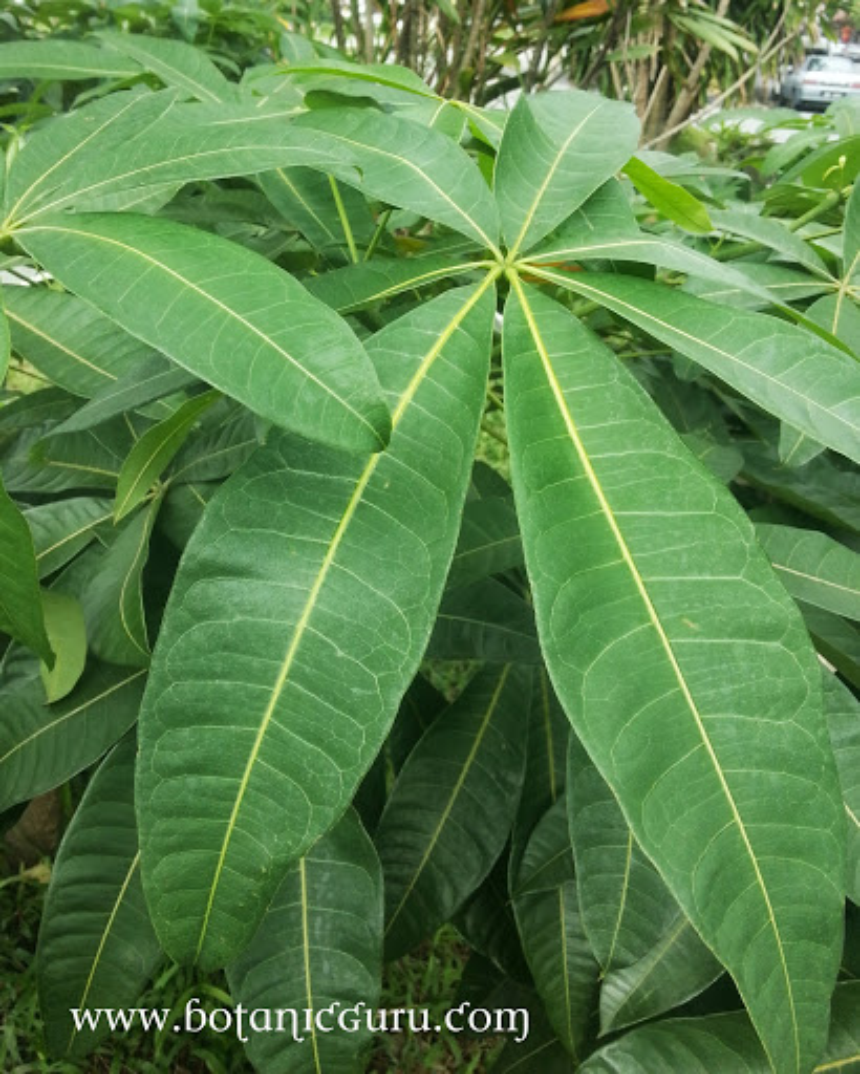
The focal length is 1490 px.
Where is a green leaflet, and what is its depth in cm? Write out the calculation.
Position in the image: (303, 636)
Endpoints: (164, 944), (491, 277)
Span in the image = sqrt((491 - 164)^2 + (944 - 277)^2) = 743 px
Actual span: about 20.0 cm
Depth = focal length * actual span / span in the image = 1490 * 20.0 / 743 = 40.1 cm
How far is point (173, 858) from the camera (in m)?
0.40
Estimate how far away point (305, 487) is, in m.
0.42
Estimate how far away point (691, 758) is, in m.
0.39
